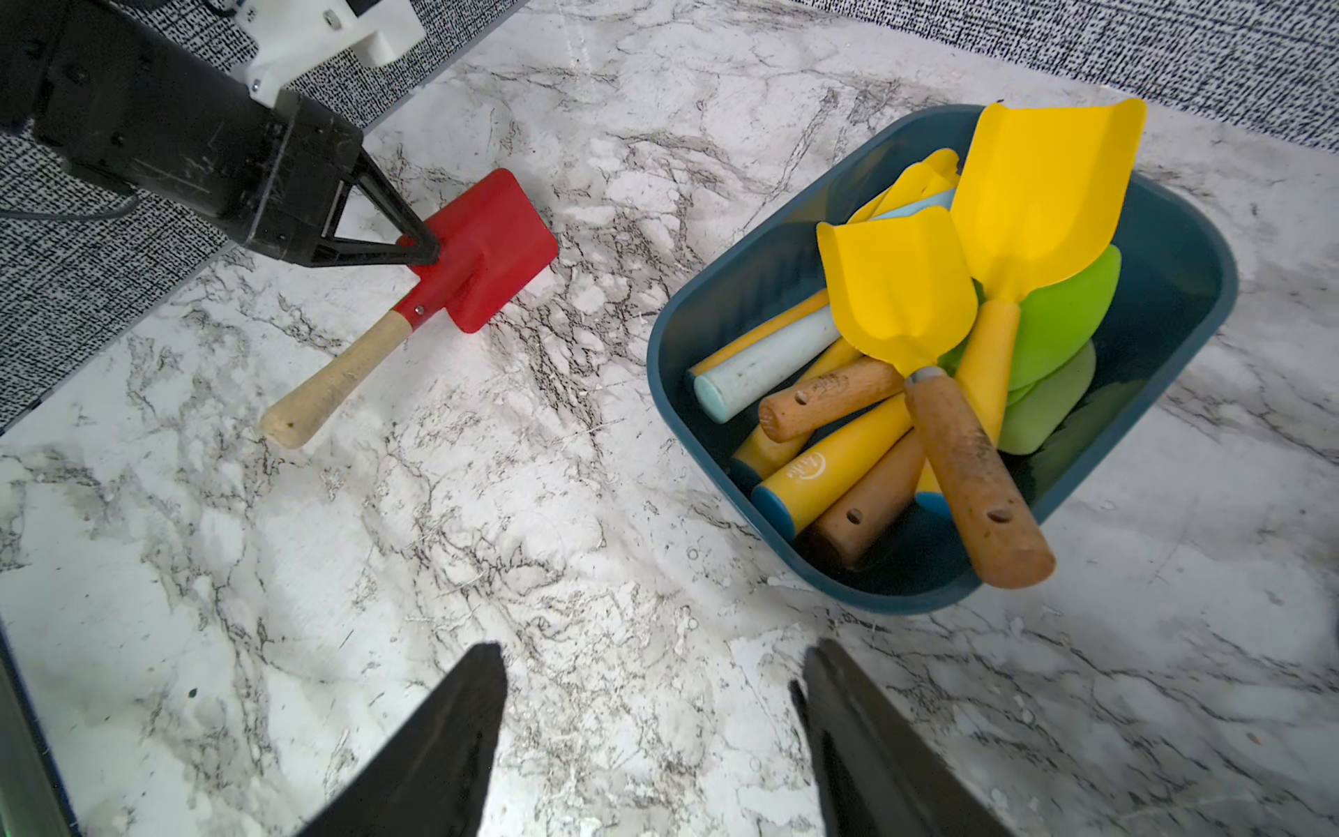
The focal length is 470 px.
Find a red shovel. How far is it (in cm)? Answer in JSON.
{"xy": [499, 245], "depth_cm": 30.6}
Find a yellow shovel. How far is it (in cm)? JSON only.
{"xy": [1039, 199], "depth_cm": 23.6}
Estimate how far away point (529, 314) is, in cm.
32.5
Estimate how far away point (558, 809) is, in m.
0.207
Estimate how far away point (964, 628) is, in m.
0.216
